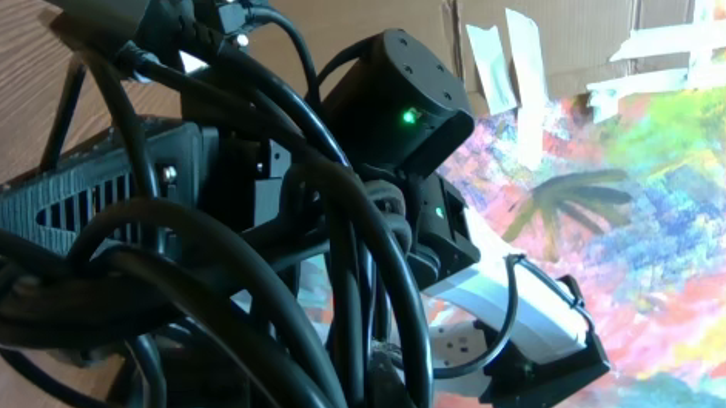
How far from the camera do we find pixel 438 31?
0.860 m

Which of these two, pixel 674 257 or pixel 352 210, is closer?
pixel 352 210

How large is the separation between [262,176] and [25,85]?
0.342 metres

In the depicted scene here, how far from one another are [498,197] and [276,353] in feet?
3.440

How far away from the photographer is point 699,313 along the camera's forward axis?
4.256 ft

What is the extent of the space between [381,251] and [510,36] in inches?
34.23

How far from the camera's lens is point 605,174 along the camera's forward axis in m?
1.046

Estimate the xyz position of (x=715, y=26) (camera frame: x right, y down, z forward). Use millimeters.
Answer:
(616, -310, 869)

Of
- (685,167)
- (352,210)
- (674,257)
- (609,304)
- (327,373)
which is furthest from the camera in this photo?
(609,304)

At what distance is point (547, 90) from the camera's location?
36.62 inches

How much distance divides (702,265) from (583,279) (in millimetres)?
279

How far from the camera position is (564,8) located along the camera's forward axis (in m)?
0.844

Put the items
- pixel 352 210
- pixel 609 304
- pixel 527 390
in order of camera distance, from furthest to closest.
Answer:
pixel 609 304
pixel 527 390
pixel 352 210

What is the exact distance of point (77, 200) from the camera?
0.178 m

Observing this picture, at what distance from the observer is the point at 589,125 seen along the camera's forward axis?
38.57 inches

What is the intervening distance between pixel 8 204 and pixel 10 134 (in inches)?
11.64

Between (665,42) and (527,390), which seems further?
(665,42)

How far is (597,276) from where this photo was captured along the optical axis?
1217 mm

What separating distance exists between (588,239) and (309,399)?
120.2cm

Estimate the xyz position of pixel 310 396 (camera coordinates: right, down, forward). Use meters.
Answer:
(-0.007, 0.027, 0.071)

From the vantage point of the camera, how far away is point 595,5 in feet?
2.762

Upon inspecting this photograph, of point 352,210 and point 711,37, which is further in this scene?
point 711,37

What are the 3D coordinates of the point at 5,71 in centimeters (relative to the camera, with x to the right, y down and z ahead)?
(-29.7, -11.0, 40.5)
